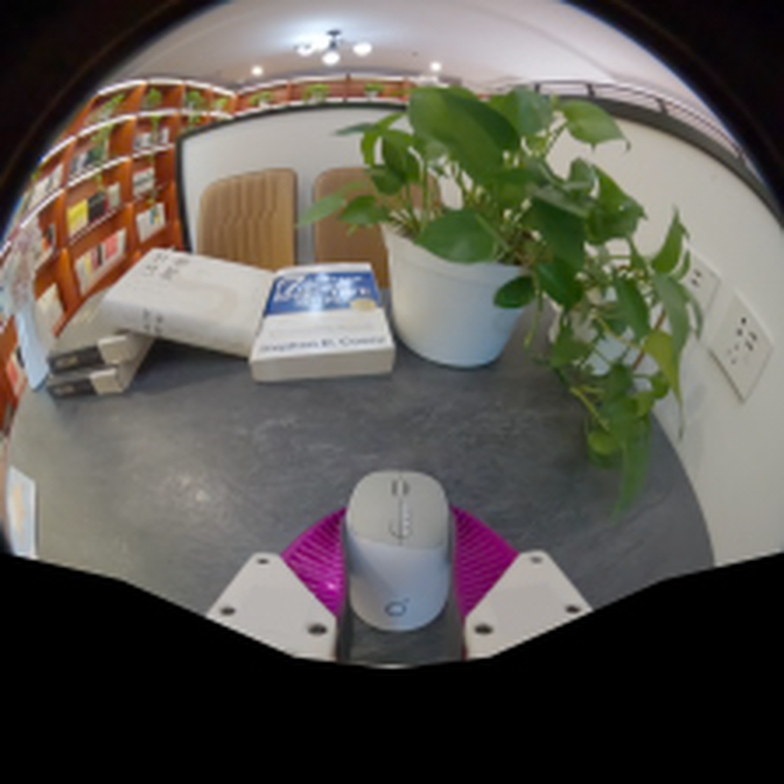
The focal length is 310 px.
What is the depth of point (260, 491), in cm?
20.7
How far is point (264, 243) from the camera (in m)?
0.966
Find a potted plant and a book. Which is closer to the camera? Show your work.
Potted plant: pixel (512, 201), depth ≈ 15.8 cm
Book: pixel (320, 320), depth ≈ 31.3 cm
Depths: 15.8 < 31.3
Closer: potted plant
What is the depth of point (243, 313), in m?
0.298
